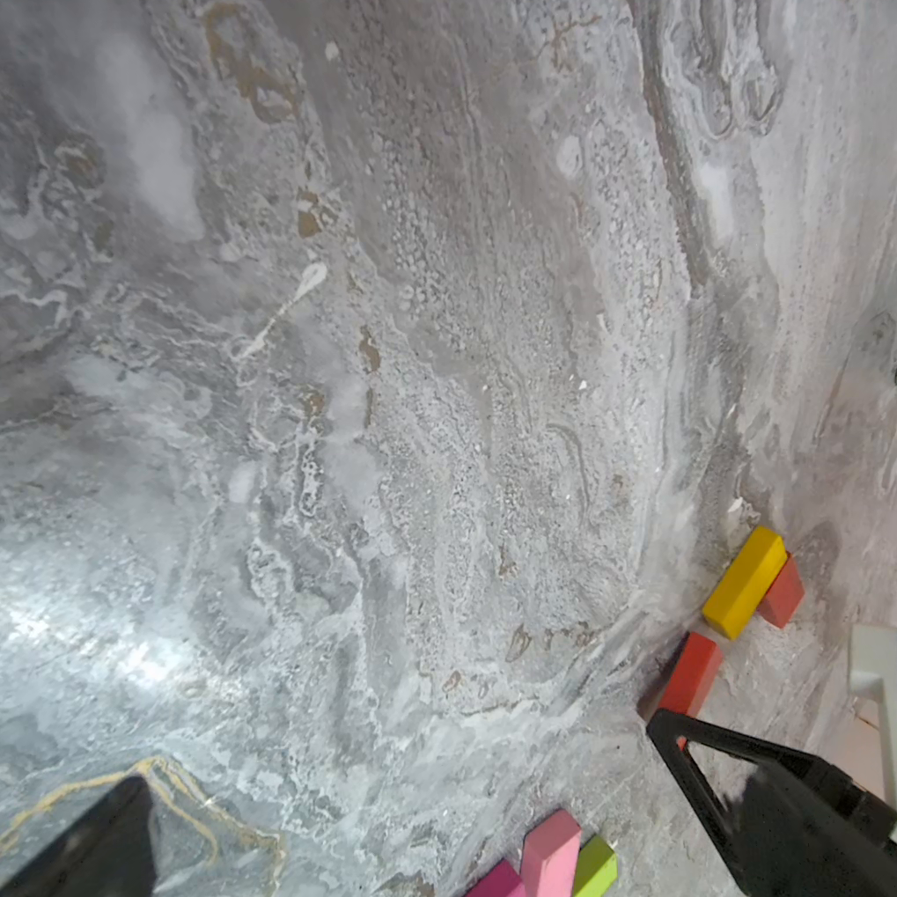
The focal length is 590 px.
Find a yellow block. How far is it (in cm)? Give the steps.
Pixel: (755, 569)
Endpoints: (716, 628), (778, 534)
Size in pixels = √((778 − 716)² + (628 − 534)²) = 113 px
Actual size ≈ 6.0 cm
Depth = focal length × actual size / size in pixels = 590 × 6.0 / 113 = 31.3 cm
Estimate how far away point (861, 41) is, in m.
0.240
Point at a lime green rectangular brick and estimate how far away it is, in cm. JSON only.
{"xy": [597, 862], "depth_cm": 34.3}
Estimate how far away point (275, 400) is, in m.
0.145
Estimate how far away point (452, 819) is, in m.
0.256
